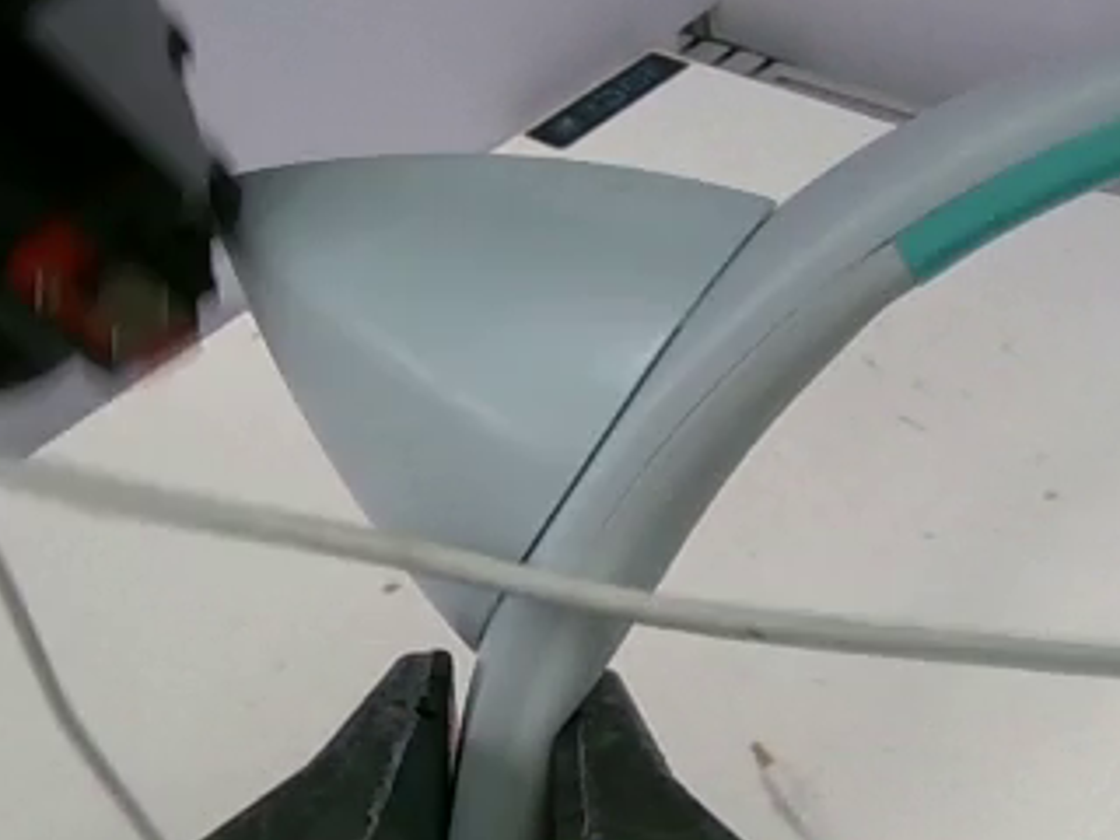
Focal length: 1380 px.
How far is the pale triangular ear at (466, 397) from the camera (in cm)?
13.6
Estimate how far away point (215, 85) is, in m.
0.67
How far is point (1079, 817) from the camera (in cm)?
44.8
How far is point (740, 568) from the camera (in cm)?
54.5
